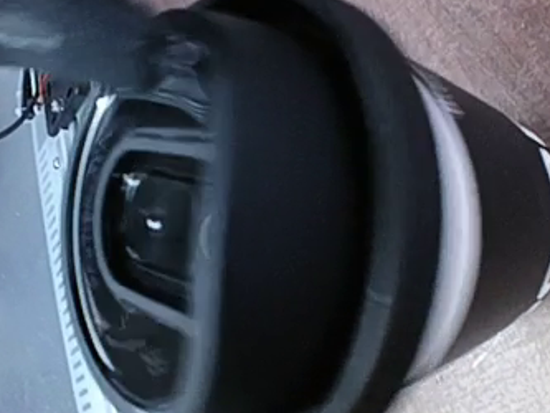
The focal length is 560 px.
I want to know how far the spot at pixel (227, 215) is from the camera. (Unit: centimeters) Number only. 6.3
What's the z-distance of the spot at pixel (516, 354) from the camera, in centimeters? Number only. 16.3
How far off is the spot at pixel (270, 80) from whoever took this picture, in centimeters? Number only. 6.9
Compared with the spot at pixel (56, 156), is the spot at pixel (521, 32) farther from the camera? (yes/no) no
